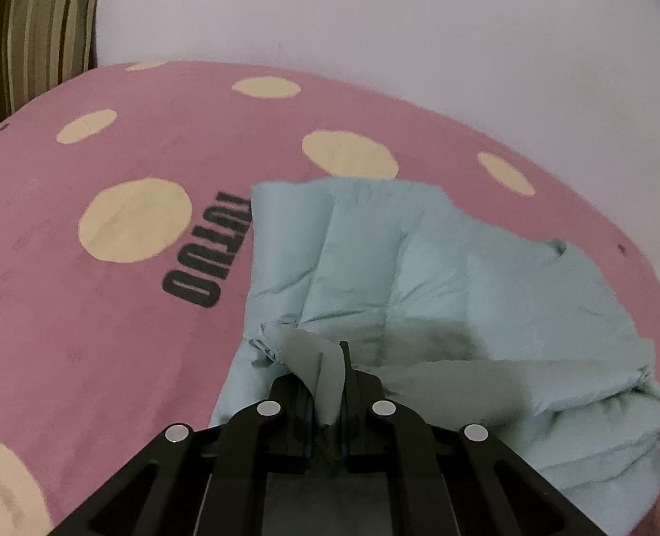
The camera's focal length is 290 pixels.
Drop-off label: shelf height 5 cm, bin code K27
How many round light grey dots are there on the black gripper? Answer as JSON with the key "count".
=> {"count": 4}
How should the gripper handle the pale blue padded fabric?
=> Pinch a fold of it gently and lift slowly so that the fabric doesn't snag or tear.
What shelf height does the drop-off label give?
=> The label gives a shelf height of 5 cm.
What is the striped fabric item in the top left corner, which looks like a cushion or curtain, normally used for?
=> If it is a cushion it is for resting against, and if it is a curtain it is for covering a window.
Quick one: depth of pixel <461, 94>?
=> About 47.5 cm
